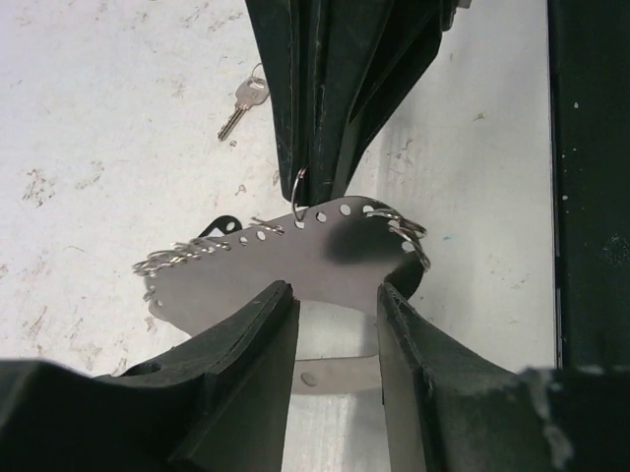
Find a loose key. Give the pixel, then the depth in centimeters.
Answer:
(240,100), 30.1 centimeters

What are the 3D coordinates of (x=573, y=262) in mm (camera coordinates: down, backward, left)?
(12, -193, -123)

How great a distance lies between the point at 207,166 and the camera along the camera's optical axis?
0.939 ft

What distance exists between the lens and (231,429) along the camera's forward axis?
0.241 feet

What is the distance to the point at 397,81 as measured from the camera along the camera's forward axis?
0.155 m

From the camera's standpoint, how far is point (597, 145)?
0.211 metres

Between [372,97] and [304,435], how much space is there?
155mm

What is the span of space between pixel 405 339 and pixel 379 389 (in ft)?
0.397

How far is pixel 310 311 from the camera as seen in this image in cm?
22.5

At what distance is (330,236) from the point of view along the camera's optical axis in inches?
5.99

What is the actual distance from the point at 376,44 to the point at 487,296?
0.136m

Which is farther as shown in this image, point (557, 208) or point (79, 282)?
point (79, 282)

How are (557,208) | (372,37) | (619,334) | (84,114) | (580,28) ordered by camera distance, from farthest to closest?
(84,114) → (580,28) → (557,208) → (619,334) → (372,37)

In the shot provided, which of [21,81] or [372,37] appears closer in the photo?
[372,37]

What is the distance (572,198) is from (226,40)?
0.267 metres

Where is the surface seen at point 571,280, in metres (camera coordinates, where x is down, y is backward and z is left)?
(0.021, -0.190, -0.121)

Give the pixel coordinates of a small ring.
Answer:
(299,192)

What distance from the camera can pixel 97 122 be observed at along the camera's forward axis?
33.8cm

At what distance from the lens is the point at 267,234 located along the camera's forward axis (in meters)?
0.163
